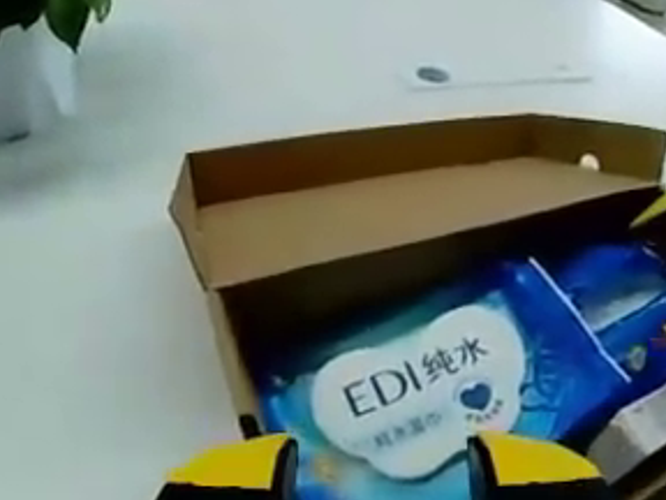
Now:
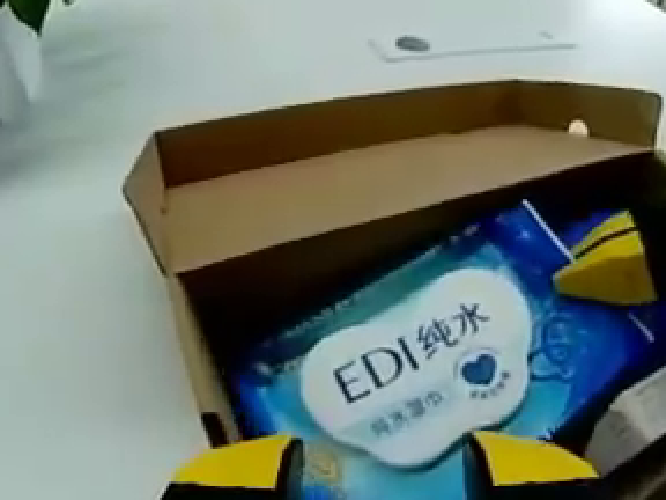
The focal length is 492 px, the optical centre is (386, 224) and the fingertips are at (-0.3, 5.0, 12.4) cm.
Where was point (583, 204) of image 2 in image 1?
[592, 236]
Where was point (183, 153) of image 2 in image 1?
[215, 175]
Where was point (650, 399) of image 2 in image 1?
[647, 415]
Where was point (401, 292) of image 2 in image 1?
[411, 319]
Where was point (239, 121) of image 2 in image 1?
[270, 146]
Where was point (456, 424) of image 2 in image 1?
[453, 443]
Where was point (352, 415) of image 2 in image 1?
[358, 428]
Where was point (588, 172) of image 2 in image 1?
[596, 205]
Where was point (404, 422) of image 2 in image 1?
[405, 438]
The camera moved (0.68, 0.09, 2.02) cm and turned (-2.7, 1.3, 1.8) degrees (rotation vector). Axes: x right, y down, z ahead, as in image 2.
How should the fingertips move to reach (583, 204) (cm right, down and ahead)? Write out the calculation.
Match in image 1: (592, 236)
Lens distortion: small
Without the rotation = (592, 236) rotated by (2.7, -1.3, -1.8) degrees = (579, 207)
Disparity in x = 579 − 583 = -4 px, too small to triangulate
Estimated depth ≈ 28.0 cm
Right of the camera ≈ 11.9 cm
Down from the camera ≈ -1.2 cm
Offset = (right, down, depth) − fingertips = (11.9, -1.2, 28.0) − (-0.3, 5.0, 12.4) = (12.2, -6.2, 15.6) cm
If I closed now, would that point be between the fingertips? no
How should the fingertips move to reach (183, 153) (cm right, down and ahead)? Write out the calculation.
Match in image 1: (215, 175)
Lens distortion: too large to triangulate
Estimated depth ≈ 30.8 cm
Right of the camera ≈ -13.6 cm
Down from the camera ≈ -4.7 cm
Offset = (right, down, depth) − fingertips = (-13.6, -4.7, 30.8) − (-0.3, 5.0, 12.4) = (-13.3, -9.7, 18.4) cm
If I closed now, would that point be between the fingertips? no
